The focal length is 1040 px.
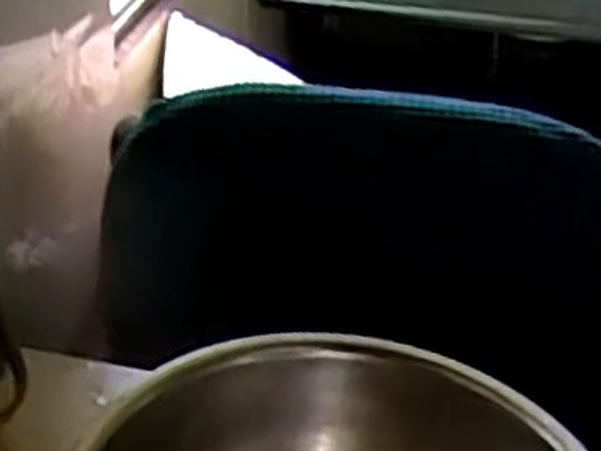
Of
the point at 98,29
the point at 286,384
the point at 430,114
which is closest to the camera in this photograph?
the point at 286,384

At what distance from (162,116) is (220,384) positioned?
0.258 metres

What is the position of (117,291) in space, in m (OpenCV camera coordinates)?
(-0.167, 0.060, 0.941)

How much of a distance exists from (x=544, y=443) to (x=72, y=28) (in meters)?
0.810

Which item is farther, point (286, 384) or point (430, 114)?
point (430, 114)

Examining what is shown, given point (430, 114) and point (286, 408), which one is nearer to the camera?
point (286, 408)

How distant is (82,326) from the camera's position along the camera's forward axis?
1.060m

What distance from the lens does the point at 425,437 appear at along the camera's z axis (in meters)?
0.614

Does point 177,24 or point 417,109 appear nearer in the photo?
point 417,109

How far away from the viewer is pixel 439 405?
61.7cm

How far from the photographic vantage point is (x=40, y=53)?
1160 millimetres

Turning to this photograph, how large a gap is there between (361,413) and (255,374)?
6.7 cm

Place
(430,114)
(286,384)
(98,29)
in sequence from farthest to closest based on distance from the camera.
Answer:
(98,29)
(430,114)
(286,384)

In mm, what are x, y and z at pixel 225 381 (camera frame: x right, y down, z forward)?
(-46, 93, 626)

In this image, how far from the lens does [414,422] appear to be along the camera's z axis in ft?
2.032

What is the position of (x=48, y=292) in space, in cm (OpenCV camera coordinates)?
(-25.6, 6.9, 104.4)

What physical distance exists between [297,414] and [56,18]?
0.714 m

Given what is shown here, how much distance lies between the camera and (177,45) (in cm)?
131.4

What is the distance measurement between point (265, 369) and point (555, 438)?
17.0 centimetres

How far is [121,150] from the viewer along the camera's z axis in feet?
2.767

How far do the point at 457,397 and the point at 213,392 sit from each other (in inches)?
5.64

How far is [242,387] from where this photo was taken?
62.9cm

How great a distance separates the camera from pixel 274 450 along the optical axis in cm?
62.7
